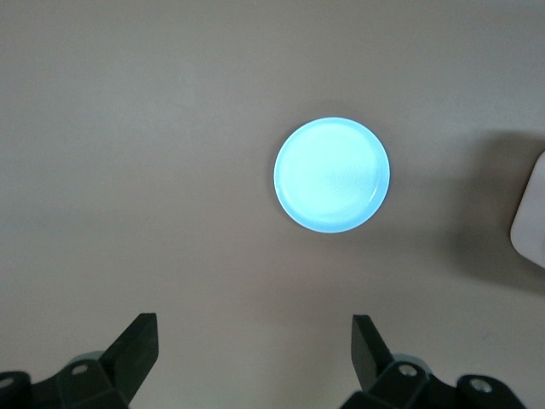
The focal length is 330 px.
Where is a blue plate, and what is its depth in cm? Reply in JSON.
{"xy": [332, 175], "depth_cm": 54.3}
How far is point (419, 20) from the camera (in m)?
0.498
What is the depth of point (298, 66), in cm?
51.8
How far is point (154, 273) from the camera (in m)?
0.595
